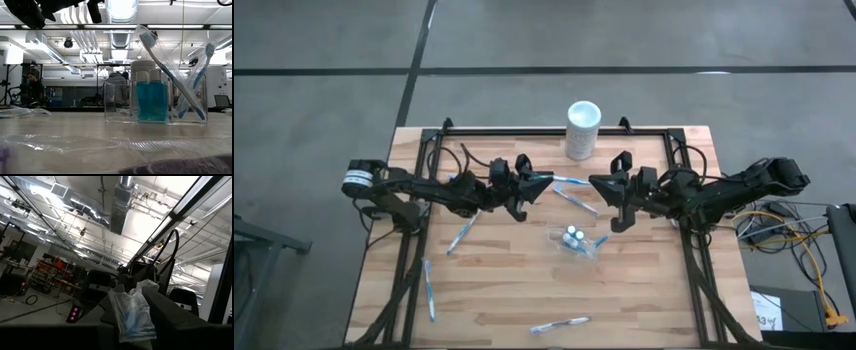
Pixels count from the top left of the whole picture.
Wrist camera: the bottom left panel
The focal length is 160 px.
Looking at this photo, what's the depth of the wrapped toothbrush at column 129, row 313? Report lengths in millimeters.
Looks like 80 millimeters.

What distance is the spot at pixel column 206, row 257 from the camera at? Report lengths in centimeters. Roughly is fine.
345 centimeters, roughly.

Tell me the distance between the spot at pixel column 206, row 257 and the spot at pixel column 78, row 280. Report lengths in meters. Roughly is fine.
That's roughly 3.80 meters.

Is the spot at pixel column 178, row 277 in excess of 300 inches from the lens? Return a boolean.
False

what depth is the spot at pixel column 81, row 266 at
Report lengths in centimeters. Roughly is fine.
It's roughly 533 centimeters from the lens.

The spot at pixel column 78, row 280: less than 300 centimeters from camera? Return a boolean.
False

